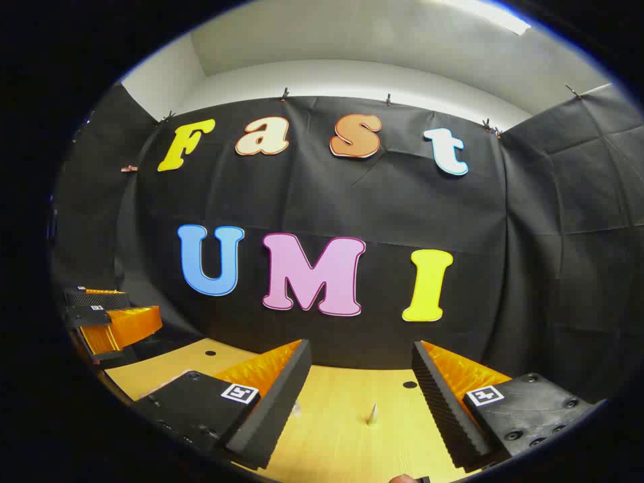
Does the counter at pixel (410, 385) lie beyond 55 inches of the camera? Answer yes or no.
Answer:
no
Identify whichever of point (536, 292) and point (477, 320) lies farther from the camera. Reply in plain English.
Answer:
Out of point (536, 292) and point (477, 320), the one further from the camera is point (477, 320).
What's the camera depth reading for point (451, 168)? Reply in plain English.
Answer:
Relative to the camera, point (451, 168) sits at a depth of 27.7 inches.
